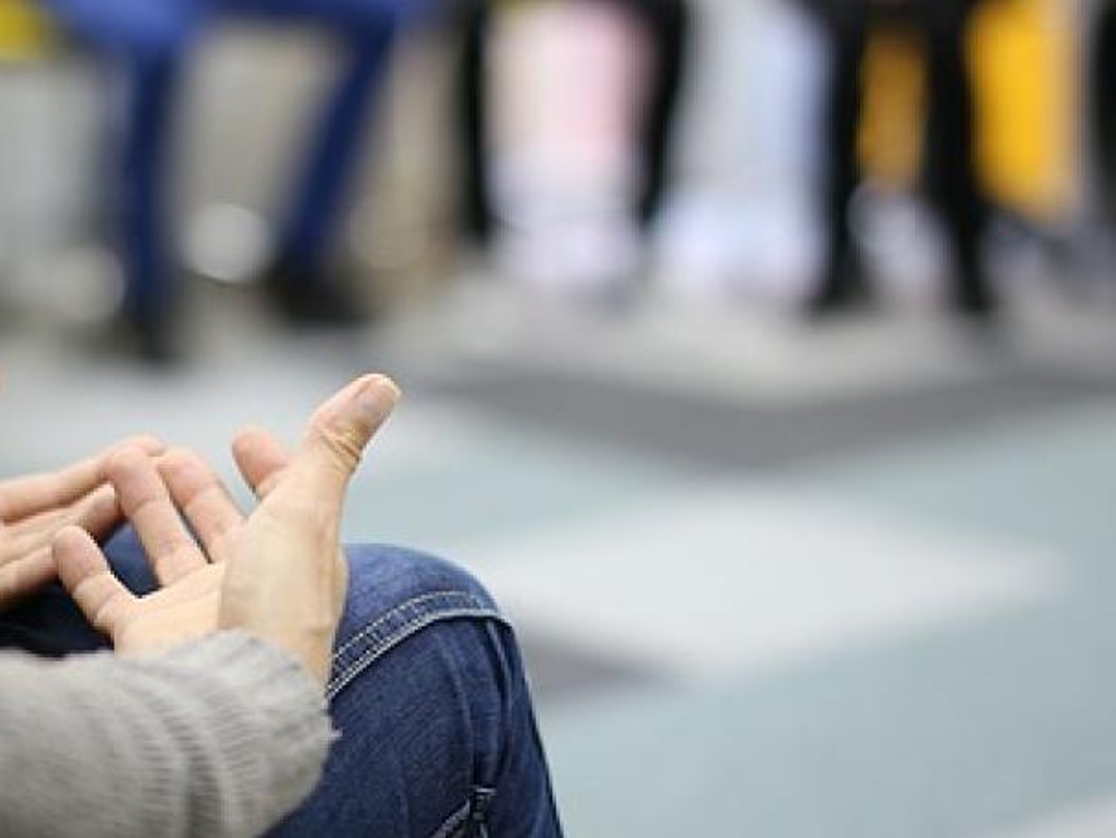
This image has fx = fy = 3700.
How far back from the lens is the ribbed cuff? [m] Reply in plain English.
Around 1.45 m.
